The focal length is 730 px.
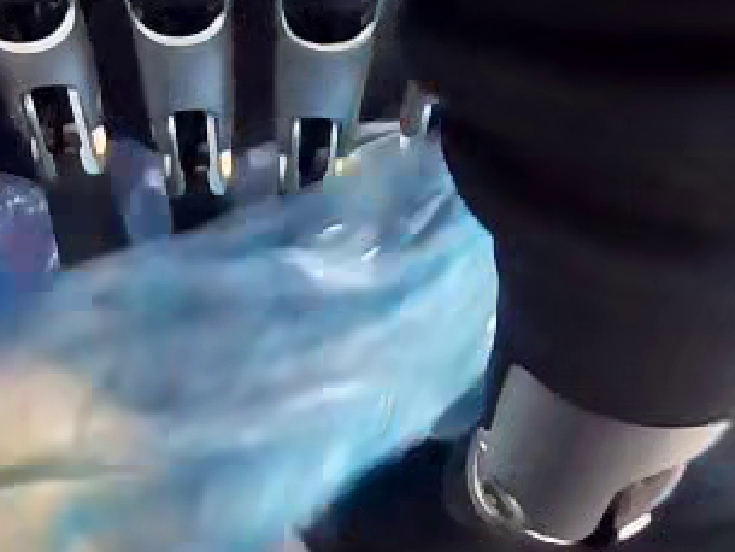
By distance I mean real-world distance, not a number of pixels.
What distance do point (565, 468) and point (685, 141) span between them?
6.2cm

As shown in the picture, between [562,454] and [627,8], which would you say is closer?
[627,8]

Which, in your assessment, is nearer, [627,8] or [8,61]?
[627,8]

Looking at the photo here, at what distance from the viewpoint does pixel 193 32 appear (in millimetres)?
135

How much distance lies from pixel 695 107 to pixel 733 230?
0.069ft

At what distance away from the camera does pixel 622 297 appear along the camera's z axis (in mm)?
82

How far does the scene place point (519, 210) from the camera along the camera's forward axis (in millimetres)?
80

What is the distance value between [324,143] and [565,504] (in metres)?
0.08

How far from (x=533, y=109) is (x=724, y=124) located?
15mm

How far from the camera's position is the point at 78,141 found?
0.484ft

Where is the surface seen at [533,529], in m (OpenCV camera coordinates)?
(0.029, 0.044, 0.126)

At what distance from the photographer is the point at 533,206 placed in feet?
0.26

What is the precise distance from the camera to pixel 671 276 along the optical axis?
0.256 feet

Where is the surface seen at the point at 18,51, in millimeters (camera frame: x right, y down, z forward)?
(-61, -39, 126)

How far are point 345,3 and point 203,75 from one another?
3.2 cm

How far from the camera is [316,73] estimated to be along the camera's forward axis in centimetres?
13.9

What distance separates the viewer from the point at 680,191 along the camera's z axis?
7.1 cm

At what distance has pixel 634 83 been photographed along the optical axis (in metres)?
0.06

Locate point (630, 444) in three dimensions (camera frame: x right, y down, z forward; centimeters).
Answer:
(3.7, 2.4, 10.3)
